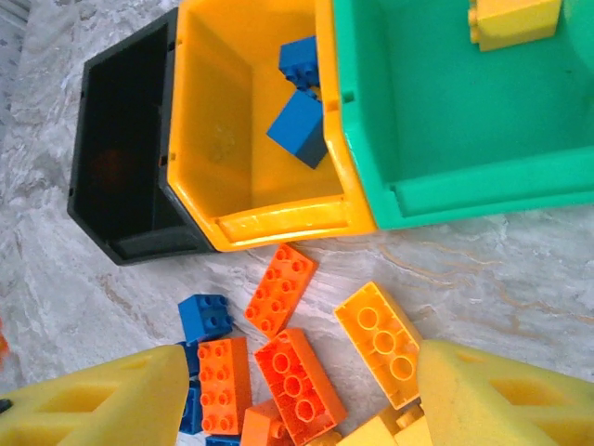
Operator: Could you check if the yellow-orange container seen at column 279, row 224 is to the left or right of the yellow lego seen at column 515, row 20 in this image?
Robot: Left.
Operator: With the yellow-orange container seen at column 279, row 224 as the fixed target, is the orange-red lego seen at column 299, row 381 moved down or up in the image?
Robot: Up.
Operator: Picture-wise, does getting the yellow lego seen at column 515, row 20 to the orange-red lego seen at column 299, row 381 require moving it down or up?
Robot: Down.
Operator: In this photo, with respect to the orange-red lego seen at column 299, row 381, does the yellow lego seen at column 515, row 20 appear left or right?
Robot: Right.
